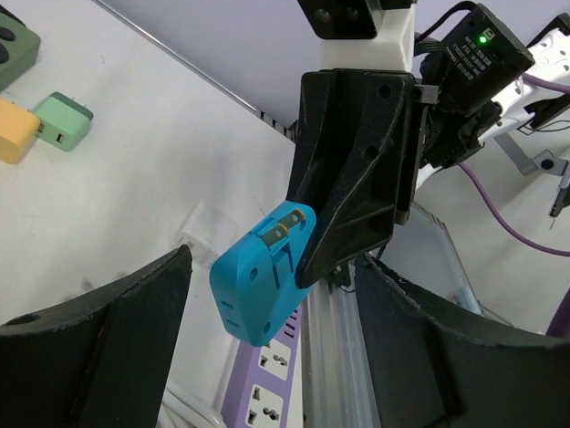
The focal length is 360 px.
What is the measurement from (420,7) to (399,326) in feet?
2.20

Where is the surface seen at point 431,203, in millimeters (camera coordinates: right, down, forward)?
(428, -32, 1036)

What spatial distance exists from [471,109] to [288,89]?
488 millimetres

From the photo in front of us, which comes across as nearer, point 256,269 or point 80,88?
point 256,269

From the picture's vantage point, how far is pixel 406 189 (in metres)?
0.23

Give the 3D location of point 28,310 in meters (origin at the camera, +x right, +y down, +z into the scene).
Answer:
(-0.184, 0.069, 0.253)

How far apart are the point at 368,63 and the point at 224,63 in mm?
522

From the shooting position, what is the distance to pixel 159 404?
0.375ft

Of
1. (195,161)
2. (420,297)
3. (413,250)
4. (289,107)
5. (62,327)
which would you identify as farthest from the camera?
(413,250)

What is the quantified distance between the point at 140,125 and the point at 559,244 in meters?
1.30

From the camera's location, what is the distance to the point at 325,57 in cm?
22.7

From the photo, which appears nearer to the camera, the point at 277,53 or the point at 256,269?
the point at 256,269

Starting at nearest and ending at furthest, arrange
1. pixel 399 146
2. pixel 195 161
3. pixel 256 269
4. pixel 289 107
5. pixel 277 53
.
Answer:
pixel 256 269
pixel 399 146
pixel 195 161
pixel 277 53
pixel 289 107

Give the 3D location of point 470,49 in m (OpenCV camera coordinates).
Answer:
(0.128, -0.113, 0.244)

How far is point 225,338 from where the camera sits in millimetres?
347

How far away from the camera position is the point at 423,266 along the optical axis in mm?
773

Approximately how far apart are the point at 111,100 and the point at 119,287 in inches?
15.86

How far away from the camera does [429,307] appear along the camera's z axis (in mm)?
87

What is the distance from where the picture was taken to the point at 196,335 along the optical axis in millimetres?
328

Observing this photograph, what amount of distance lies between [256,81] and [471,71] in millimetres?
509

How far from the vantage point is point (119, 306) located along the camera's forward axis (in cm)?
8.7

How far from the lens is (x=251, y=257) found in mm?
151

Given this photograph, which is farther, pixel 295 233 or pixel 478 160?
pixel 478 160
